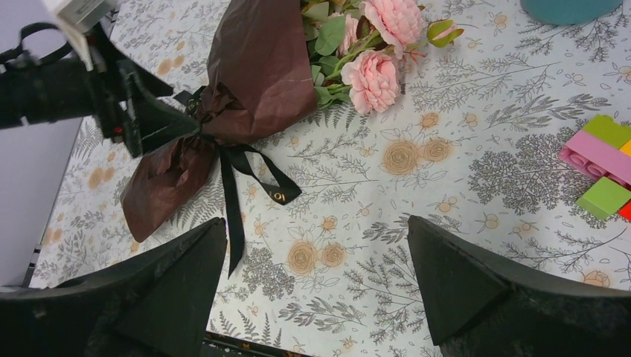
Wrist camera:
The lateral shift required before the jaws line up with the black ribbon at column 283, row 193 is 46mm to the left.
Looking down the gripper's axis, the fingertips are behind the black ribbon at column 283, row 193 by 184mm.
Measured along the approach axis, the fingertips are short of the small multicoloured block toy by 117mm.
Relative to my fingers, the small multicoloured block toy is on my right.
